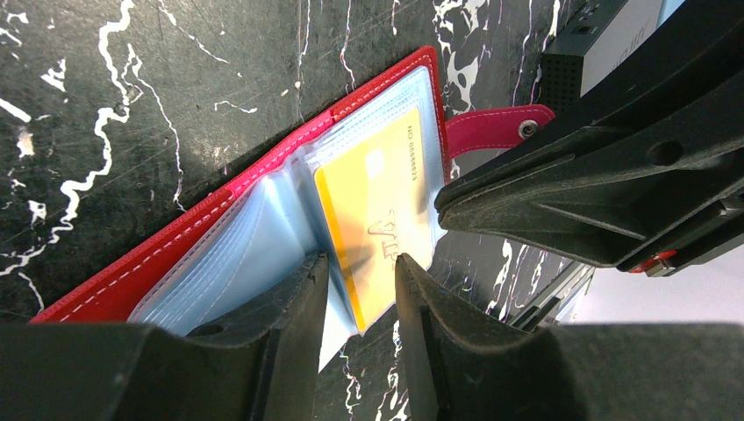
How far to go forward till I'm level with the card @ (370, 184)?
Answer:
Around 0.7 inches forward.
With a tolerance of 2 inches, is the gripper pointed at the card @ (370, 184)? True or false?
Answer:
true
